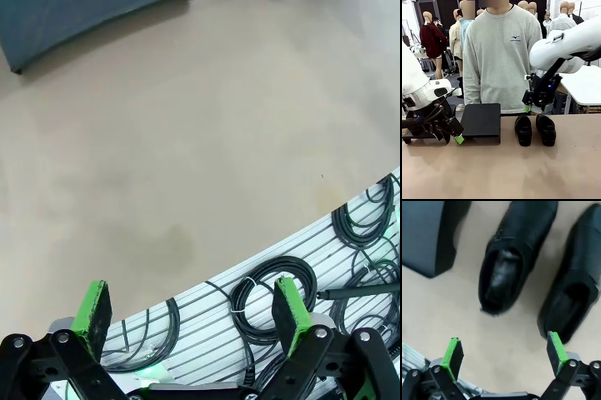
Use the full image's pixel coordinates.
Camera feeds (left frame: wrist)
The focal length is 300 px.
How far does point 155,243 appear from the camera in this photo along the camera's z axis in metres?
0.348

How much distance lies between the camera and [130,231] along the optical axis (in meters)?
0.341

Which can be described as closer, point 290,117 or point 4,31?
point 4,31

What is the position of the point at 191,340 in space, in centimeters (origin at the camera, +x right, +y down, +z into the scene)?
(-1.4, 26.7, 53.1)

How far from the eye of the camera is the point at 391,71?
0.386 m

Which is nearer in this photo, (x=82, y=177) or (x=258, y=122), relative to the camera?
(x=82, y=177)

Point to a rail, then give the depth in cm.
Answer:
(259, 307), 54.7 cm

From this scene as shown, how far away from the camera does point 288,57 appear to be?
0.351 meters

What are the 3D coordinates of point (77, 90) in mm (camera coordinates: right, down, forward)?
(-139, -126, 308)

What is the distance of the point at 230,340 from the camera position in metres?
0.546

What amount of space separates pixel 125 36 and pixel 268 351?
605 mm

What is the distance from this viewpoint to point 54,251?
1.069 ft

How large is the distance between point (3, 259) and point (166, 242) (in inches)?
8.24

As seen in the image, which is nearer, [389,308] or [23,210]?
[23,210]

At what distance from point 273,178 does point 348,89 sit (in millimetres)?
177

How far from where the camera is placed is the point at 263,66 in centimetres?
34.6

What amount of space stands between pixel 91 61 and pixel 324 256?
531 mm

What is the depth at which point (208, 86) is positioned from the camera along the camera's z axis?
33.7cm
